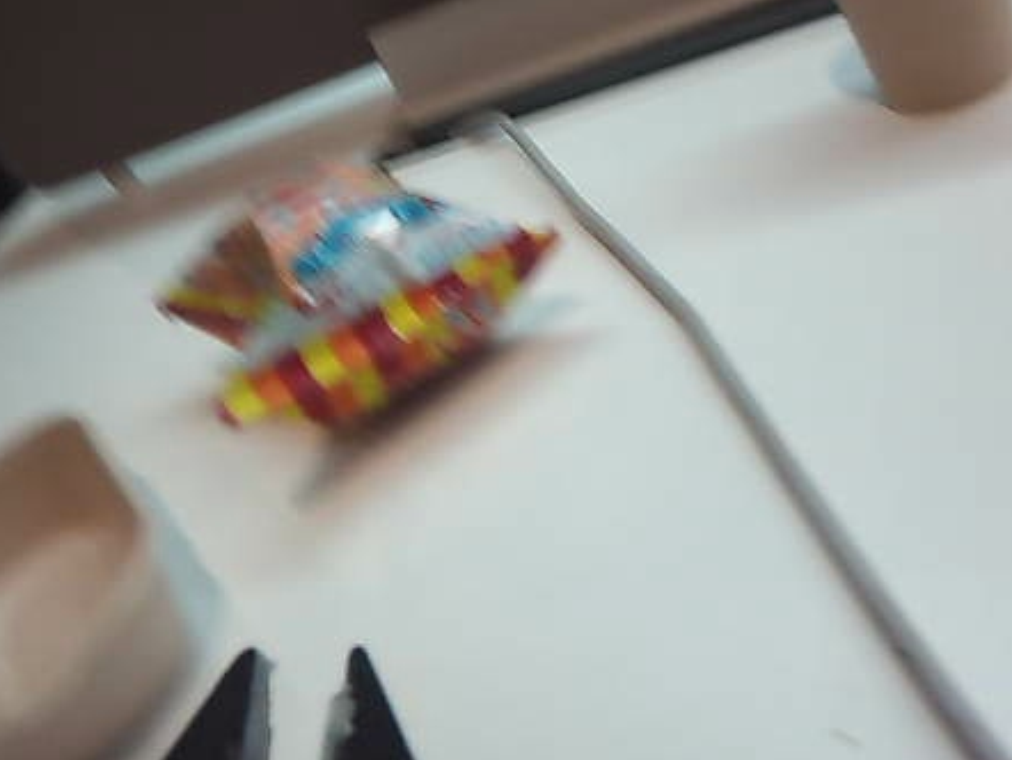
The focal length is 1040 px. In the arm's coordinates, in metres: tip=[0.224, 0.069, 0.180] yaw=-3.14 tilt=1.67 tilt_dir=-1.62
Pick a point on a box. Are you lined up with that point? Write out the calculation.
Box: pixel (26, 600)
Where the gripper would land if lowered straight down: below the picture
Gap right in the picture ≈ -0.264 m
Gap up in the picture ≈ 0.283 m
Picture right, in the arm's axes = (cos(yaw), sin(yaw)) = (cos(-3.14), sin(-3.14)) = (-1.000, -0.002)
Picture up, in the arm's axes = (-sin(yaw), cos(yaw)) = (0.002, -1.000)
Move = gap right * picture right + gap up * picture up = -0.264 * (-1.000, -0.002) + 0.283 * (0.002, -1.000) = (0.265, -0.282) m
Goal = tip + move = (0.224, 0.069) + (0.265, -0.282) = (0.489, -0.213) m
Length of the move = sqrt(0.265^2 + (-0.282)^2) = 0.387 m
Lined up (within 0.02 m)? 0.387 >= 0.02, so no
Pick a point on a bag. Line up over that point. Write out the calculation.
Bag: pixel (367, 296)
Where the gripper would land if lowered straight down: below the picture
Gap right in the picture ≈ -0.058 m
Gap up in the picture ≈ 0.283 m
Picture right, in the arm's axes = (cos(yaw), sin(yaw)) = (cos(-3.14), sin(-3.14)) = (-1.000, -0.002)
Picture up, in the arm's axes = (-sin(yaw), cos(yaw)) = (0.002, -1.000)
Move = gap right * picture right + gap up * picture up = -0.058 * (-1.000, -0.002) + 0.283 * (0.002, -1.000) = (0.059, -0.283) m
Goal = tip + move = (0.224, 0.069) + (0.059, -0.283) = (0.283, -0.214) m
Length of the move = sqrt(0.059^2 + (-0.283)^2) = 0.289 m
Lined up to begin with (within 0.02 m)? 0.289 >= 0.02, so no
